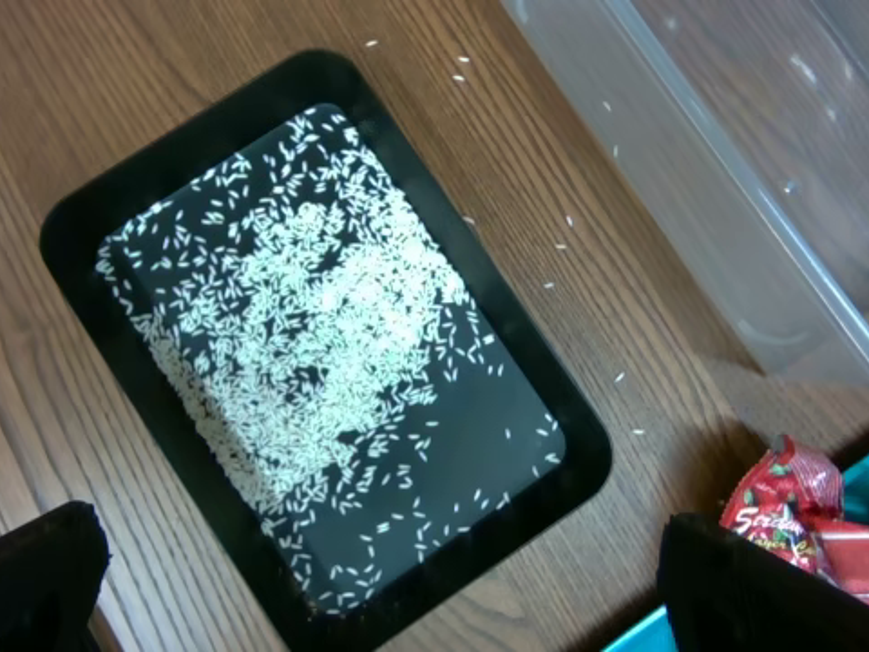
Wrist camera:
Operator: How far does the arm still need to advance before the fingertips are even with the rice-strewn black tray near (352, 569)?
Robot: 15.6 cm
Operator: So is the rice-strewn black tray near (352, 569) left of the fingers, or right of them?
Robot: left
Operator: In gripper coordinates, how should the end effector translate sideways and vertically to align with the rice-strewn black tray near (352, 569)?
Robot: left: 1.7 cm, down: 18.4 cm
